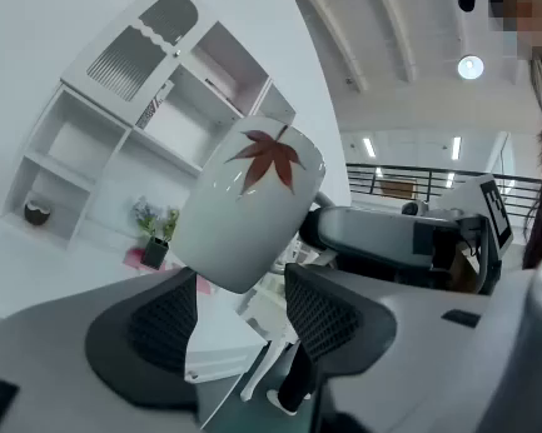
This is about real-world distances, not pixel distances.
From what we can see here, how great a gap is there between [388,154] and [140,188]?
6.647 metres

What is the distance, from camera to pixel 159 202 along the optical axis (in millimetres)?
828

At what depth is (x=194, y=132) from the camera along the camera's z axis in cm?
85.9

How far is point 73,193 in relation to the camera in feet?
1.742

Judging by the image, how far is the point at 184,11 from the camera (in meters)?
0.425

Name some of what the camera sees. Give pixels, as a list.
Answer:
- red maple leaf [267, 157]

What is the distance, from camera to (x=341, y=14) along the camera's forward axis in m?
2.706

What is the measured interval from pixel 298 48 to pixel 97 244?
2.021 m

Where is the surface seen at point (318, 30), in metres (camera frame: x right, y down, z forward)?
(1.347, -4.247, 3.153)

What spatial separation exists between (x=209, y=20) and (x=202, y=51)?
26.7 centimetres

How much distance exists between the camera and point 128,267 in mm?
659

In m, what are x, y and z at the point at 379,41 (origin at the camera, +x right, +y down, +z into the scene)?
(2.790, -3.849, 3.056)

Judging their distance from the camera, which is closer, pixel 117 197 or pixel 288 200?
pixel 288 200

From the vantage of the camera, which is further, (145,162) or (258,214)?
(145,162)

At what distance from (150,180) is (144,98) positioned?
0.414 metres

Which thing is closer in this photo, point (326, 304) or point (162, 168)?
point (326, 304)

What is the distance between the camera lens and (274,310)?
4.687ft

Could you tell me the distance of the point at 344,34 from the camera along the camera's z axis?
3.167 meters
